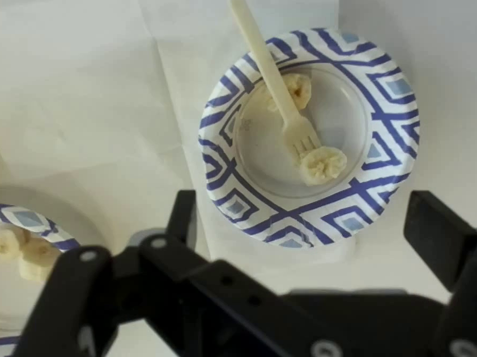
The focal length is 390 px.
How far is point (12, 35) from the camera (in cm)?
25.5
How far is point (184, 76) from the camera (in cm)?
27.3
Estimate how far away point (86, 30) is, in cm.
25.7
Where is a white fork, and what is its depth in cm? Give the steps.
Position in the image: (300, 138)
Opposite edges: (231, 9), (307, 151)
Size in pixels = sqrt((307 - 231)^2 + (151 - 9)^2) = 161 px
Real size ≈ 11.5 cm
Depth = focal length * real size / size in pixels = 390 * 11.5 / 161 = 27.9 cm
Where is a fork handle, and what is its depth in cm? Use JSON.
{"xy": [248, 26], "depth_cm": 24.8}
